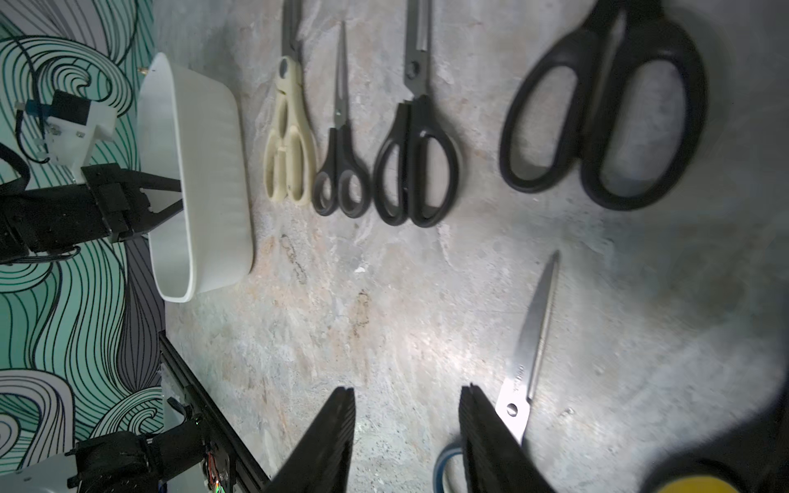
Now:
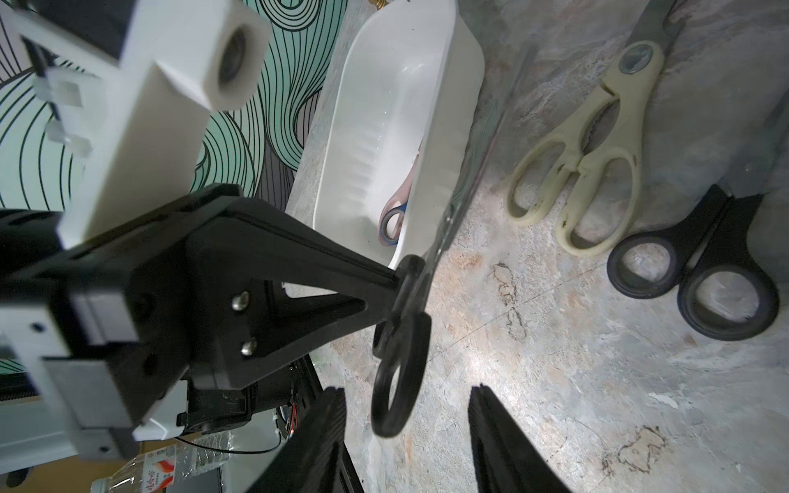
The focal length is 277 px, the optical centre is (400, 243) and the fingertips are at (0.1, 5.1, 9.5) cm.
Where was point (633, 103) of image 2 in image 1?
[290, 96]
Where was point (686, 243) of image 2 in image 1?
[330, 168]
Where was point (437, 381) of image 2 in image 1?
[281, 349]
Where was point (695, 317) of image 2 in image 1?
[347, 211]
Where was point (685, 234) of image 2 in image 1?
[328, 163]
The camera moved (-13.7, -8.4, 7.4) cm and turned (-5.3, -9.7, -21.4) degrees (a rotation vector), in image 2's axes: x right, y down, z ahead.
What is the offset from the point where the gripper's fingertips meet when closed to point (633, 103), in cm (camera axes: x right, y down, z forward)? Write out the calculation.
In image 1: (290, 96)
Lens distortion: small
Without the rotation = (290, 96) rotated by (5.3, 9.7, 21.4) degrees = (402, 45)
Parallax in x = 402 - 633 = -231 px
Pixels from centre = 402 - 400 = 2 px
Depth = (focal length · move right - pixels from centre · move ahead) / parallax = (277 · (-13.7) - 2 · 7.4) / (-231) = (-3794.9 - 14.8) / (-231) = -3809.7 / (-231) = 16.5 cm
Right of the camera ≈ 13.8 cm
Down from the camera ≈ -7.8 cm
Offset = (right, down, depth) - fingertips = (13.8, -7.8, 16.5) - (0.1, 5.1, 9.5) = (13.7, -12.9, 7.0) cm
Would the fingertips close on that exact spot? no
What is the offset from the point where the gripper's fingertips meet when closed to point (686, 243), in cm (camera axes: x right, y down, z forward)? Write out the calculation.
In image 1: (330, 168)
Lens distortion: small
Without the rotation = (330, 168) rotated by (5.3, 9.7, 21.4) degrees = (413, 130)
Parallax in x = 413 - 686 = -273 px
Pixels from centre = 413 - 400 = 13 px
Depth = (focal length · move right - pixels from centre · move ahead) / parallax = (277 · (-13.7) - 13 · 7.4) / (-273) = (-3794.9 - 96.2) / (-273) = -3891.1 / (-273) = 14.3 cm
Right of the camera = (x - centre x) · depth / focal length = (686 - 400) · 14.3 / 277 = 14.8 cm
Down from the camera = (y - centre y) · depth / focal length = (243 - 243) · 14.3 / 277 = 0.0 cm
Offset = (right, down, depth) - fingertips = (14.8, 0.0, 14.3) - (0.1, 5.1, 9.5) = (14.7, -5.1, 4.8) cm
Would the fingertips close on that exact spot? no
